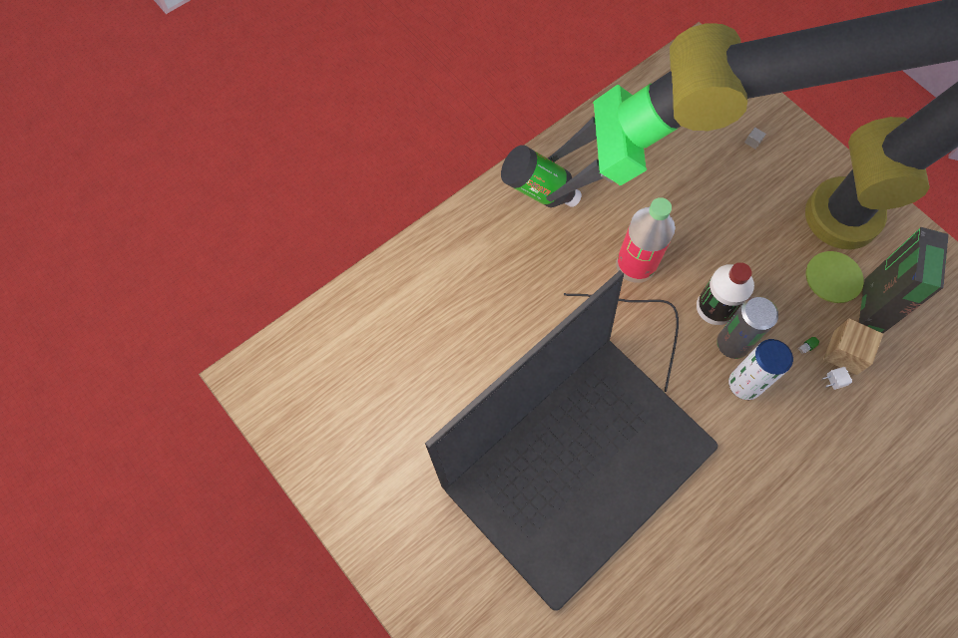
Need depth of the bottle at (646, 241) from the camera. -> 1.19 m
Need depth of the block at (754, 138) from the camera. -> 1.39 m
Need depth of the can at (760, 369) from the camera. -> 1.12 m
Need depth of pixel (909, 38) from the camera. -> 0.95 m
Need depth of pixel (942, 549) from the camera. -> 1.15 m
